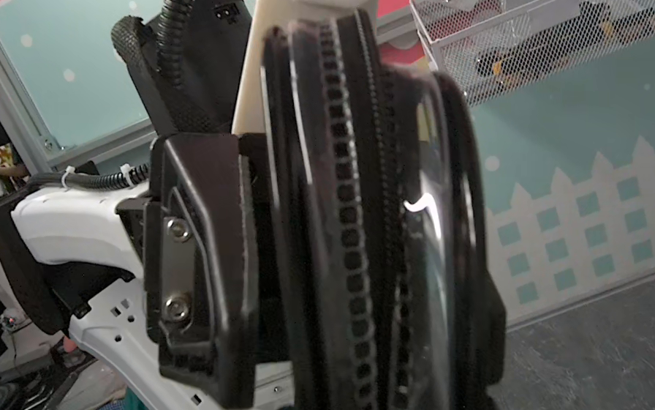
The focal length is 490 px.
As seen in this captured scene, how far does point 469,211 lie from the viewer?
2.63 inches

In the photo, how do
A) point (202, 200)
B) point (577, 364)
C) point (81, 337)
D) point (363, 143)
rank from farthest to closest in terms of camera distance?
1. point (577, 364)
2. point (81, 337)
3. point (202, 200)
4. point (363, 143)

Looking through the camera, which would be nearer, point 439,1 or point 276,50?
point 276,50

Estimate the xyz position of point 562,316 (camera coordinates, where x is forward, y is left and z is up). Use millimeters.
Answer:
(648, -319, -139)

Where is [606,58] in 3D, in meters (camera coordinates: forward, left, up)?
(0.620, -0.378, 0.184)

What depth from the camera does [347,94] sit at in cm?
7.0

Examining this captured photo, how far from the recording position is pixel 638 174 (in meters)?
0.671

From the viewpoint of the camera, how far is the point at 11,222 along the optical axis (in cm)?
41.9

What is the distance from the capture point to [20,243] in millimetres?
417

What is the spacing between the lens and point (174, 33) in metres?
0.211

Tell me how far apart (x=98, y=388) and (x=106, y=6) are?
2.142 feet

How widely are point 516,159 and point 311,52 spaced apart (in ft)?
2.177

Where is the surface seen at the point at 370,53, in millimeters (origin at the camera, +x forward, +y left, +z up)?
(72, -7, 21)

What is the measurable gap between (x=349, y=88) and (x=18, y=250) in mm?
429

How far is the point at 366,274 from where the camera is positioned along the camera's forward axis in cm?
7.0

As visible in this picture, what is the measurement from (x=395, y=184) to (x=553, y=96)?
659 millimetres

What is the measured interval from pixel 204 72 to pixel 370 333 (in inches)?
6.82

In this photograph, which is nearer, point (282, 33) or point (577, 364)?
point (282, 33)

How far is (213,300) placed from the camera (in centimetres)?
9.9

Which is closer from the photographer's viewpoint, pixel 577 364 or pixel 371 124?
pixel 371 124

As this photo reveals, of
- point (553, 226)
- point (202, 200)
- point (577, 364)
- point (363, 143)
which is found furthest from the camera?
point (553, 226)

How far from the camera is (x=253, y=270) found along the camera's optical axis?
0.100 metres
